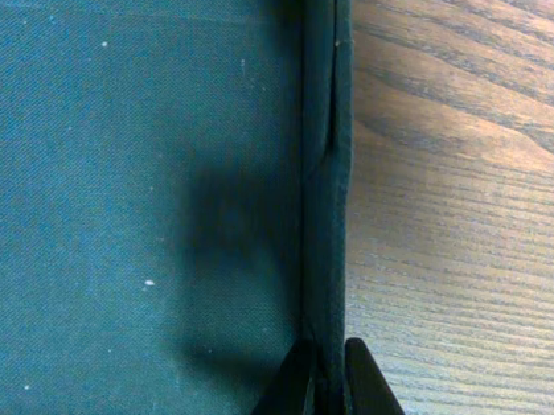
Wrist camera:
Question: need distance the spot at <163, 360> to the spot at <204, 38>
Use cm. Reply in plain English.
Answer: The distance is about 11.0 cm.

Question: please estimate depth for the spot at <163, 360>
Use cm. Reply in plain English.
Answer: Roughly 14.8 cm from the viewpoint.

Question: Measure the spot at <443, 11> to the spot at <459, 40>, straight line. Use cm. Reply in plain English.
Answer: Straight line: 1.3 cm.

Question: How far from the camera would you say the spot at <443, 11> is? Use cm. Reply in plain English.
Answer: Approximately 15.9 cm.

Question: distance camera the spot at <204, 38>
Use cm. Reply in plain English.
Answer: It's roughly 15.3 cm from the lens.

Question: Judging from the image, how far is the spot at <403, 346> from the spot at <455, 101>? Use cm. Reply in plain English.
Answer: I'd say 9.5 cm.

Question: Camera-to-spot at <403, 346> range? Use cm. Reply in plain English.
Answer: Roughly 15.3 cm.

